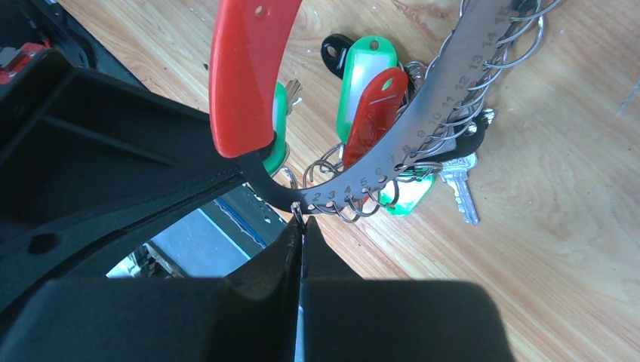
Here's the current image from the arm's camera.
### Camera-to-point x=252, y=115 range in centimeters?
10.0 cm

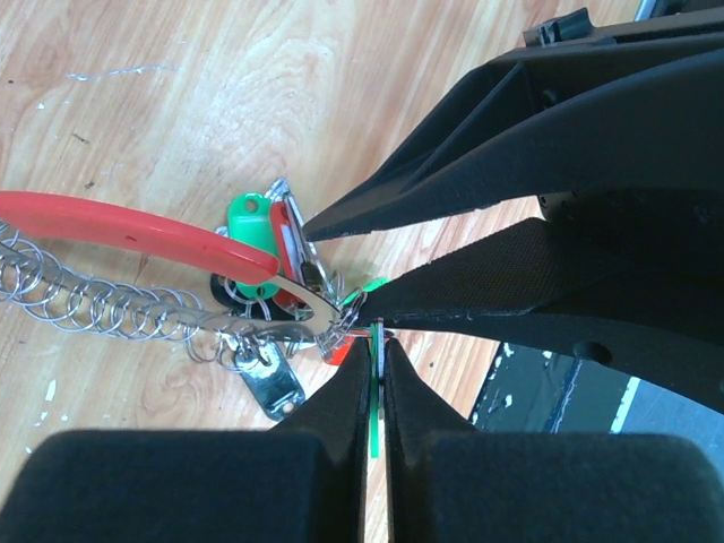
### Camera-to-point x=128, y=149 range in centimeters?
20.9 cm

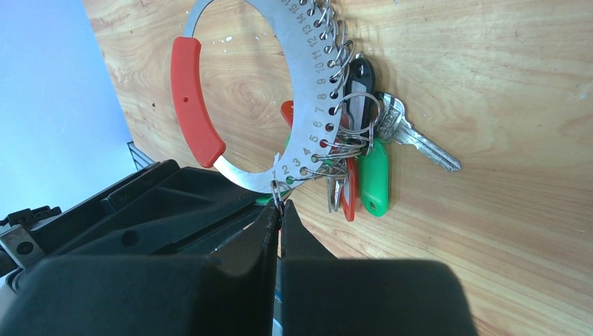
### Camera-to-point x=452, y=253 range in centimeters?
15.4 cm

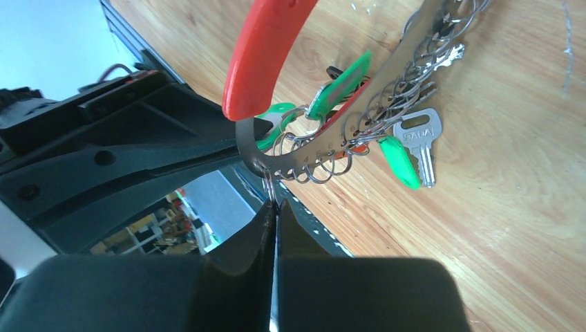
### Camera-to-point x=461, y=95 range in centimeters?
14.6 cm

